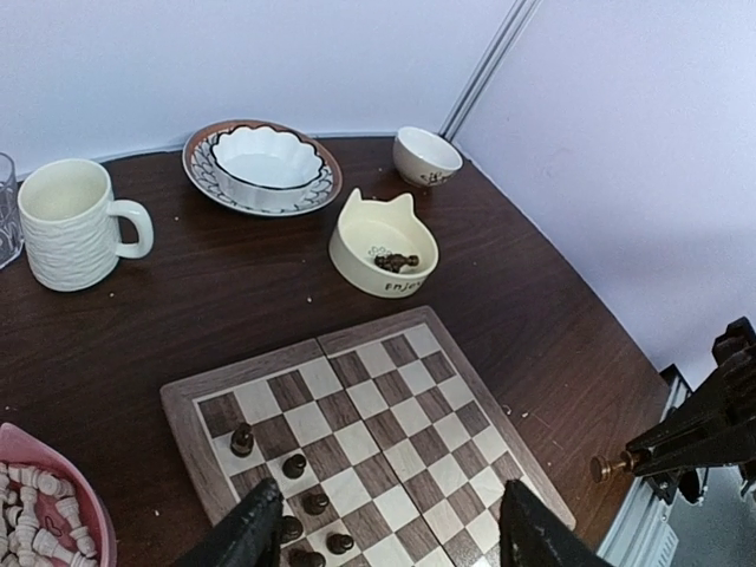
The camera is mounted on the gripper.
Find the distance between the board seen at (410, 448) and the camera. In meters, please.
0.317 m
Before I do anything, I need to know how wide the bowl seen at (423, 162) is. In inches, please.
4.1 in
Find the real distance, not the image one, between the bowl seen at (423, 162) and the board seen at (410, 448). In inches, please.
16.3 in
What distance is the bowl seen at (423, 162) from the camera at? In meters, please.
0.571 m
